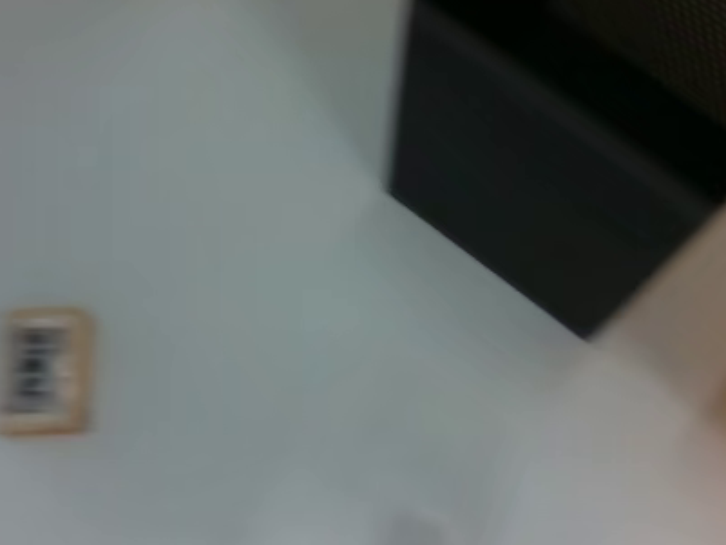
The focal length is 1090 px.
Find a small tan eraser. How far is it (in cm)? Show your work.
Position in the image: (46, 343)
Opposite edges: (43, 433), (49, 308)
Span in pixels = √((49 − 43)² + (433 − 308)²) = 125 px
Real span ≈ 3.4 cm
Depth = focal length × real span / span in pixels = 1090 × 3.4 / 125 = 29.6 cm
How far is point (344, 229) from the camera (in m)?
0.31
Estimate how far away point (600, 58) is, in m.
0.31
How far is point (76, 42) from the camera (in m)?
0.33
